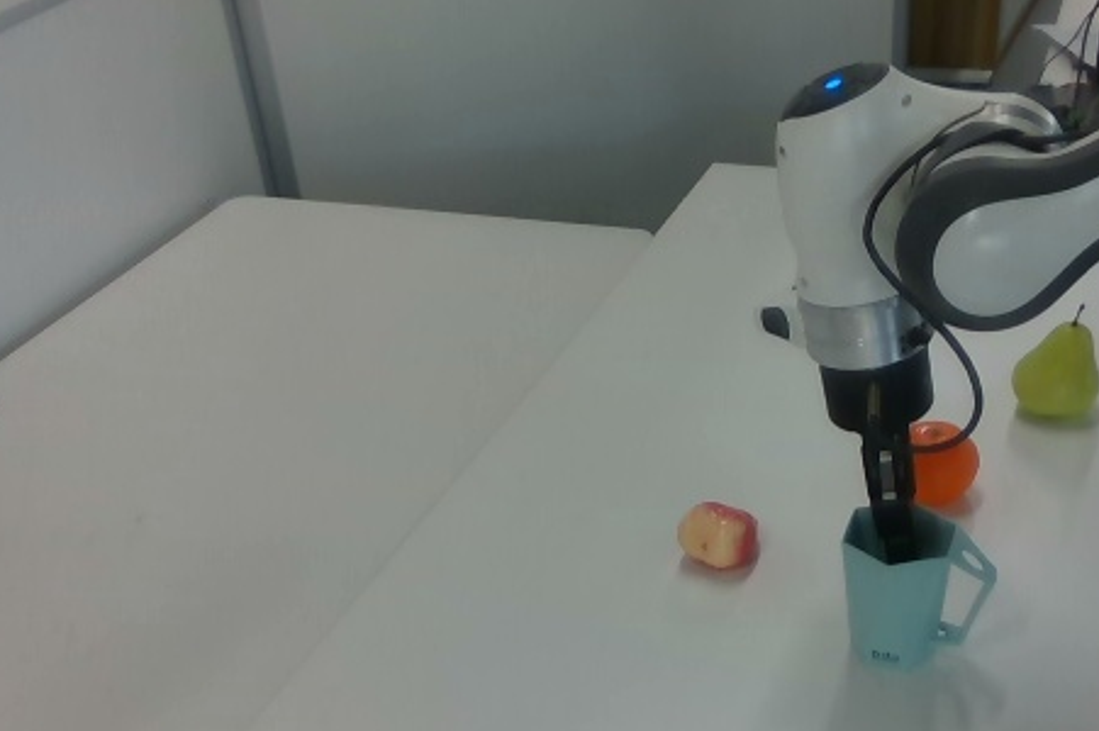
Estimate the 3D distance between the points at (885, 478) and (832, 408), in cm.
6.1
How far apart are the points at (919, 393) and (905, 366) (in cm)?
2.4
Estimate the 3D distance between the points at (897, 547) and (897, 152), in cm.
30.0
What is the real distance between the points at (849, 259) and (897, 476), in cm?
16.9
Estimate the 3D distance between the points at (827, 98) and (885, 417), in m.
0.22
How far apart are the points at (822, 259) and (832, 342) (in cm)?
5.8
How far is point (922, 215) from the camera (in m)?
0.84
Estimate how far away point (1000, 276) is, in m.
0.83
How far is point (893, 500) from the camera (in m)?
1.01
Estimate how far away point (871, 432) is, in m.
1.01
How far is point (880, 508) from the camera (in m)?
1.02
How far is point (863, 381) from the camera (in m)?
0.99
